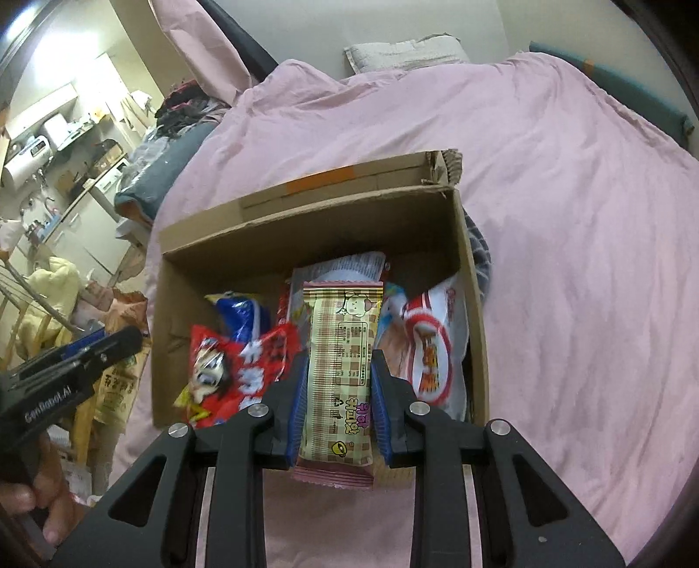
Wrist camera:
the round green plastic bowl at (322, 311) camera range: not visible
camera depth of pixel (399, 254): 0.258m
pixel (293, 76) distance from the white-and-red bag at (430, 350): 0.975m
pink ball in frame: no
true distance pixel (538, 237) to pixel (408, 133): 0.353m
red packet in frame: yes
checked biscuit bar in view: yes
